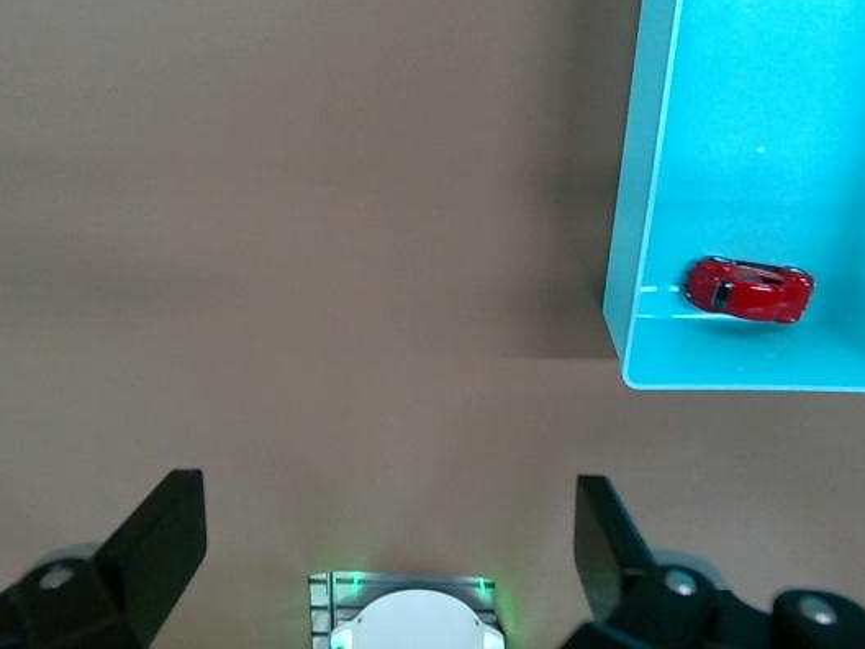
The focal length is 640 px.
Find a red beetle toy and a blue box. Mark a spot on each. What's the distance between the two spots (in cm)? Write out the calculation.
Red beetle toy: at (747, 289), depth ≈ 50.6 cm
Blue box: at (641, 176), depth ≈ 44.0 cm
Difference in the image plane ≈ 13.5 cm
Depth difference = 50.6 − 44.0 = 6.6 cm
Straight-line distance = √(difference in the image plane² + depth difference²) = √(13.5² + 6.6²) = 15.0 cm
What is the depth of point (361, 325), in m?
0.556
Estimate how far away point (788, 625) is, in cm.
9.4
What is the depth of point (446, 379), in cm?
57.4
